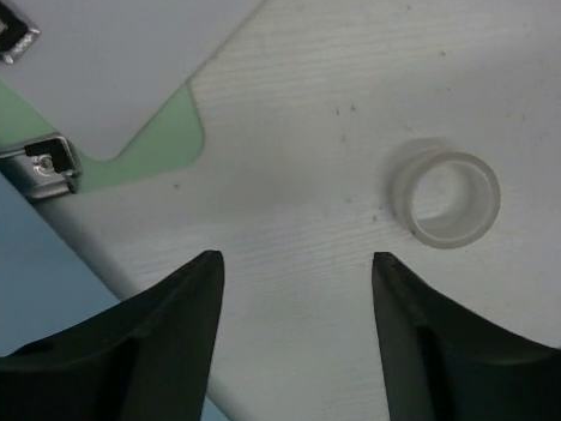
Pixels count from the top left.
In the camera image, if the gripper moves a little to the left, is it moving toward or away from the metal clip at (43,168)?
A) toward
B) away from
A
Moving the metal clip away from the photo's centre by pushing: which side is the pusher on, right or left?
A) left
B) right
B
